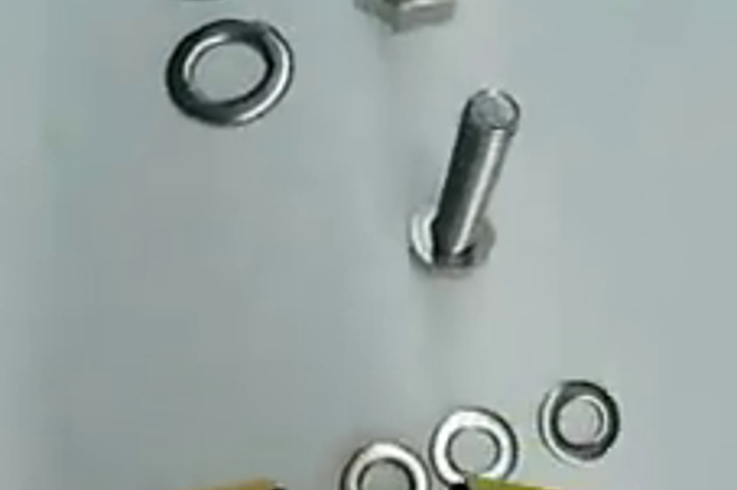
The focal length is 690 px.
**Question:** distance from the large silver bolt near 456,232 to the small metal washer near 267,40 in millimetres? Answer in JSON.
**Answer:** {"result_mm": 83}

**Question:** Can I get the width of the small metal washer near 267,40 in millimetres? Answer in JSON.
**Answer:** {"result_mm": 35}

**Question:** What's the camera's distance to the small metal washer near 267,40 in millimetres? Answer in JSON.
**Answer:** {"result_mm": 191}

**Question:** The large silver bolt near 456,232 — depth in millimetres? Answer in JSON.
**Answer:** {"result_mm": 143}

